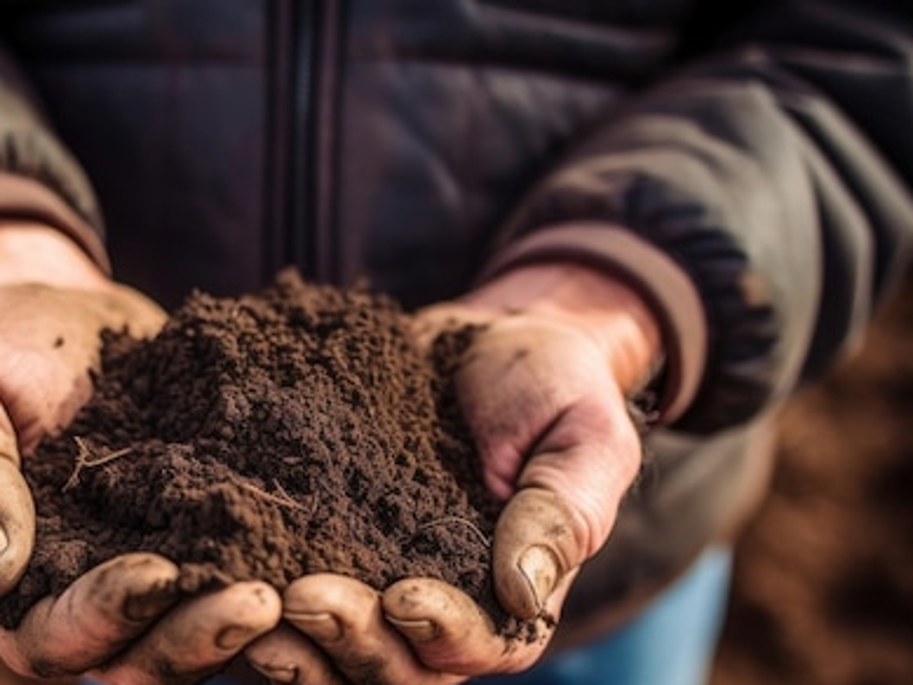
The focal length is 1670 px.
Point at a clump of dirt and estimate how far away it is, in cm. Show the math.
Position in the image: (268, 453)
Opposite edges: (29, 468), (470, 444)
Apparent span = sqrt((470 - 29)**2 + (468 - 444)**2) = 442 px
Real span ~ 16.0 cm
Distance = focal length * real span / apparent span = 1670 * 16.0 / 442 = 60.5 cm
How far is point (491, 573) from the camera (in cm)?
57.6
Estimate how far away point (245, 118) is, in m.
0.70
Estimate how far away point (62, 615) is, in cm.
54.4
